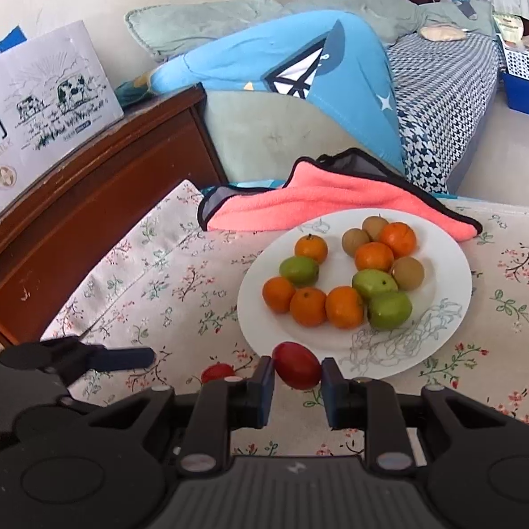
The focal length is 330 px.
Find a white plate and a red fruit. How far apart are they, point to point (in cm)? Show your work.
White plate: at (363, 352), depth ~ 23.4 cm
Red fruit: at (298, 368), depth ~ 12.6 cm
Difference in the image plane ~ 5.0 cm
Depth difference = 23.4 - 12.6 = 10.8 cm
Total distance = sqrt(difference in the image plane**2 + depth difference**2) = sqrt(5.0**2 + 10.8**2) = 11.9 cm
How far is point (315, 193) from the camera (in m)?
0.37
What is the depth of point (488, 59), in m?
0.99
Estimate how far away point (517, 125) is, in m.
1.14
